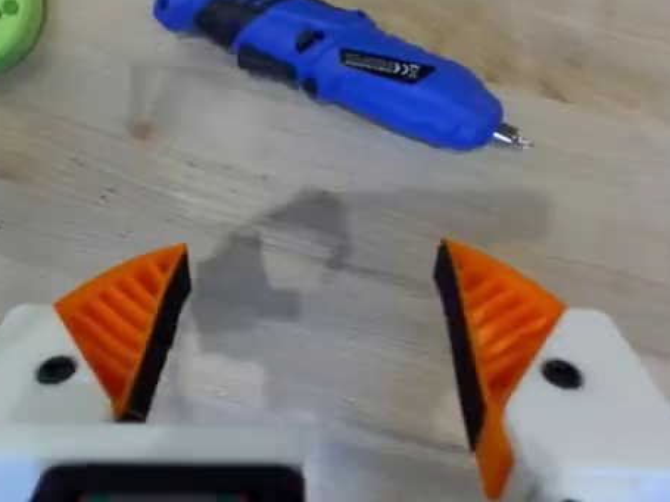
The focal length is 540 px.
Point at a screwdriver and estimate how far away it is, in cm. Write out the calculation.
Pixel: (323, 61)
Edge pixels: (329, 103), (365, 15)
Size in pixels = √((365 - 329)² + (103 - 15)²) = 95 px
True size ≈ 5.1 cm
Depth = focal length · true size / size in pixels = 540 · 5.1 / 95 = 29.0 cm
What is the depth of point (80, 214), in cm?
33.3
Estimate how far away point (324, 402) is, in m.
0.332
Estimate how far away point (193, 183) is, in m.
0.333
